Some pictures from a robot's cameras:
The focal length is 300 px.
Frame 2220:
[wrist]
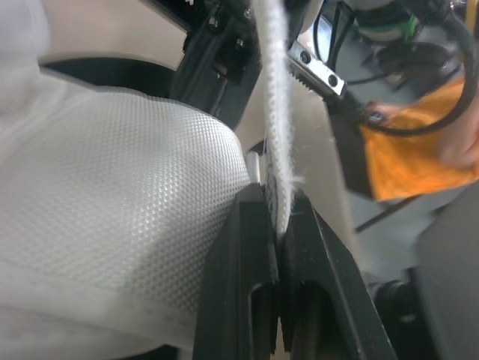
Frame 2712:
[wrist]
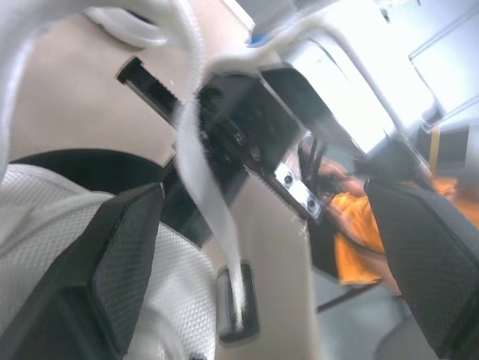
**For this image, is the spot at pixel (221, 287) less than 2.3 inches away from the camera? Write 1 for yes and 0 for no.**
0

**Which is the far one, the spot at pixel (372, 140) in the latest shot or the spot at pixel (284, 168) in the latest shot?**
The spot at pixel (284, 168) in the latest shot.

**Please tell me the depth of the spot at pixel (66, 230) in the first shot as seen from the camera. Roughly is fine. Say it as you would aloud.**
Three inches.

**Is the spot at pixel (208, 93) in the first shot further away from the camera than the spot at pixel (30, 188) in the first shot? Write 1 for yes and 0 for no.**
1

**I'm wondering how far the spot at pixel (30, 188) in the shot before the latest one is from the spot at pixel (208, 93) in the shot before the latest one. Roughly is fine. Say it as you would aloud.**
Three inches.

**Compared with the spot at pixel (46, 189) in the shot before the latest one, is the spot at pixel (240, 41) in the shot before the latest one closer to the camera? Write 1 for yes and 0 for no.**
0

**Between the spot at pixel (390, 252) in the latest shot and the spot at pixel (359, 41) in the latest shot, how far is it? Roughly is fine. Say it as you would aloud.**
Two inches.

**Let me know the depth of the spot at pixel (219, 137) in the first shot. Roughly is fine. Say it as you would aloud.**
Four inches.

